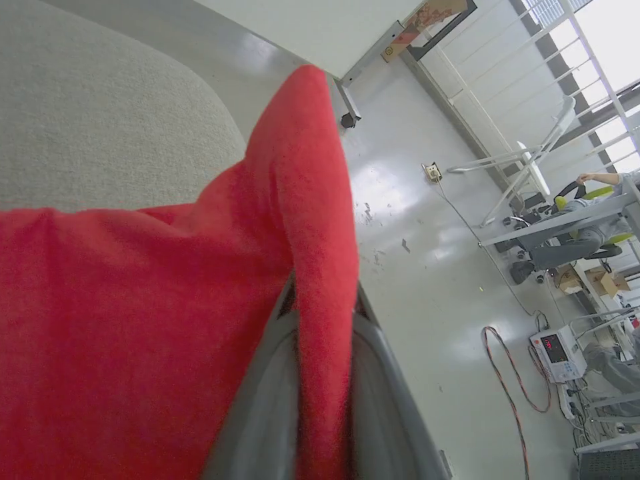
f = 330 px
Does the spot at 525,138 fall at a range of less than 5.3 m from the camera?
Yes.
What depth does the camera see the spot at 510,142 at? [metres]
3.22 m.
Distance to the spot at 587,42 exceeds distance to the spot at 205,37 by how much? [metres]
1.67 m.
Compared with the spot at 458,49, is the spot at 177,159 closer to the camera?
Yes.
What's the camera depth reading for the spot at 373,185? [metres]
1.39 m.
